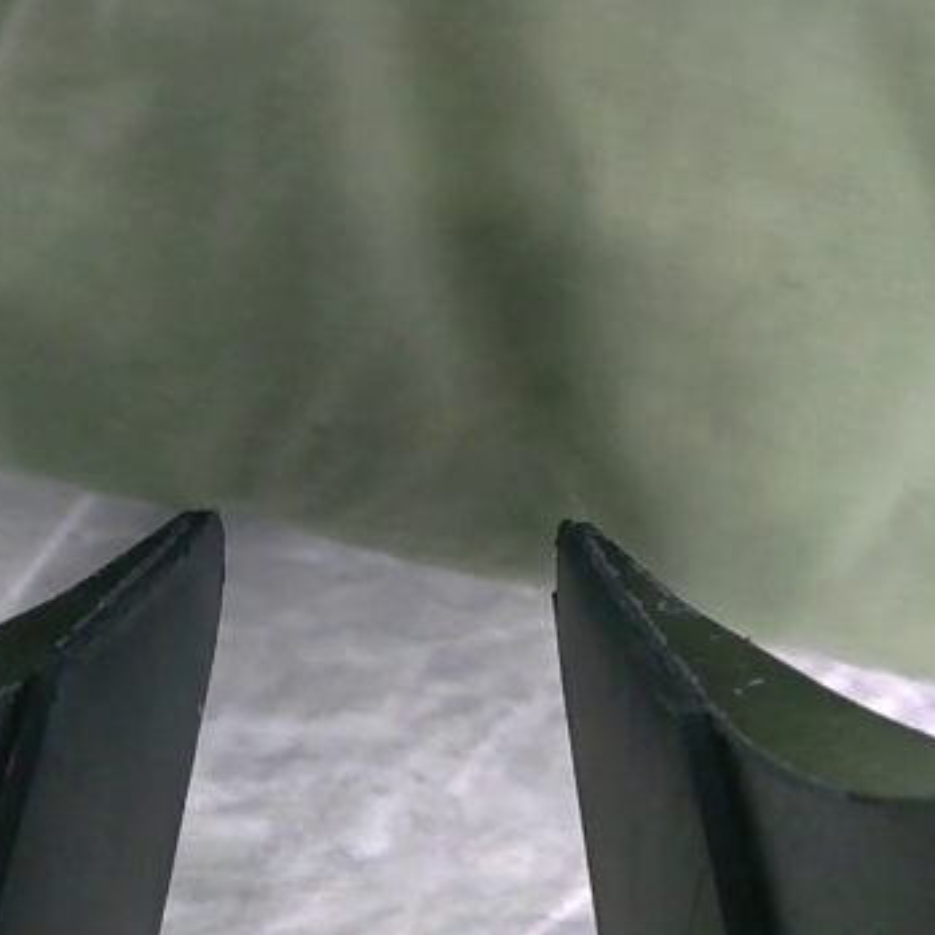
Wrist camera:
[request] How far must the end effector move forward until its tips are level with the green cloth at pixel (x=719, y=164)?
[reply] About 0.7in along the axis.
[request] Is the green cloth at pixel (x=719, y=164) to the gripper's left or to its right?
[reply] Right, I think.
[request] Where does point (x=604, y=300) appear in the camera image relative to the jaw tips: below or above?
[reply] Point (x=604, y=300) appears above the jaw tips in the camera image.
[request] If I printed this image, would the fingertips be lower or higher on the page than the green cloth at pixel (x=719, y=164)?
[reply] The fingertips are lower in the image.
